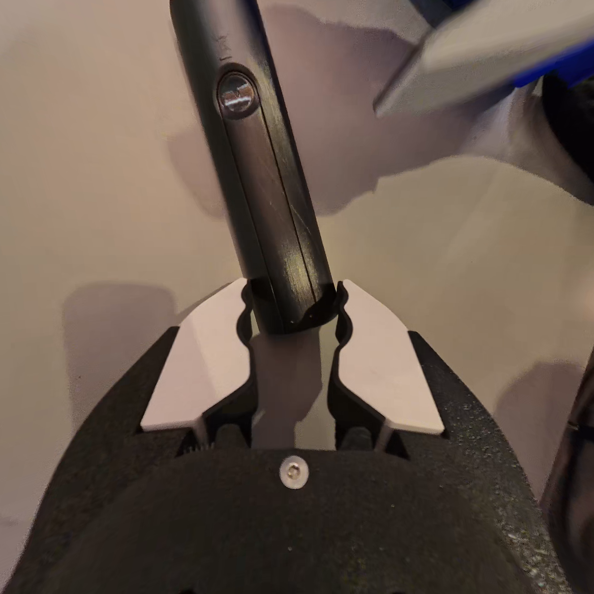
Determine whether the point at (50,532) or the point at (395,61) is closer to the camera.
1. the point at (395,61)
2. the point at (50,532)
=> 2
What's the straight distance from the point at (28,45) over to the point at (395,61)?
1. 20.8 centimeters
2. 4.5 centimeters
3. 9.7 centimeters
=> 1
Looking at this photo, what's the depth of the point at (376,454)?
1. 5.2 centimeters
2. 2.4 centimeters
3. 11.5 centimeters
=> 1
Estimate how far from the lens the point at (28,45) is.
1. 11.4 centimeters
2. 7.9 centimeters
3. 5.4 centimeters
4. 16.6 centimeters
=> 1
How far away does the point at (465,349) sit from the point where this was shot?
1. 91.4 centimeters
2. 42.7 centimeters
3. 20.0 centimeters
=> 3
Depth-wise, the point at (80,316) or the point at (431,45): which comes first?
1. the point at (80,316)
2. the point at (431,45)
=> 2
